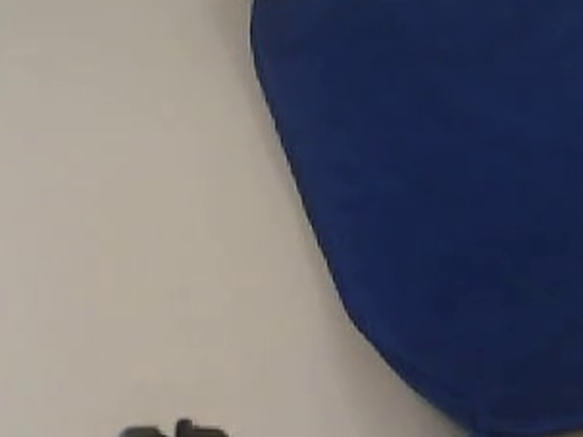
From where this photo was taken, how far away is the spot at (x=543, y=170)? Roughly is fine. -> 0.45 meters.
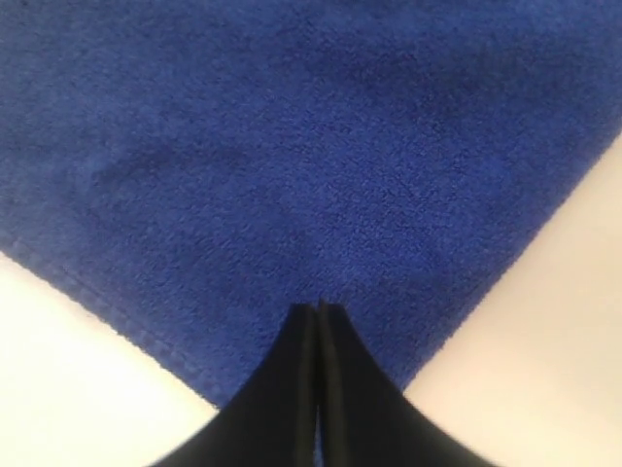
From where this photo was taken, how far away is the spot at (x=584, y=63)? Roughly is fine. -> 0.14 meters.
